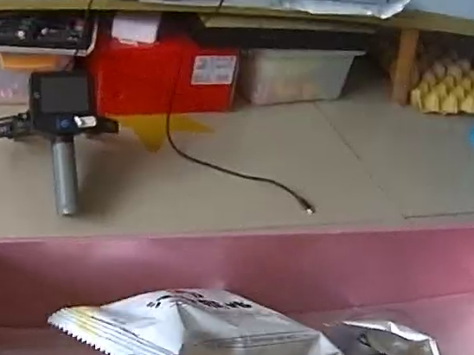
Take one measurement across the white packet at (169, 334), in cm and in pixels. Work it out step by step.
Physical size ≈ 8.4 cm
Edges: (69, 334), (322, 334)
Size in pixels = 322 - 69 = 253 px
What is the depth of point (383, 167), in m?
1.030
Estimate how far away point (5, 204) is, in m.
0.823
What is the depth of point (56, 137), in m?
0.793
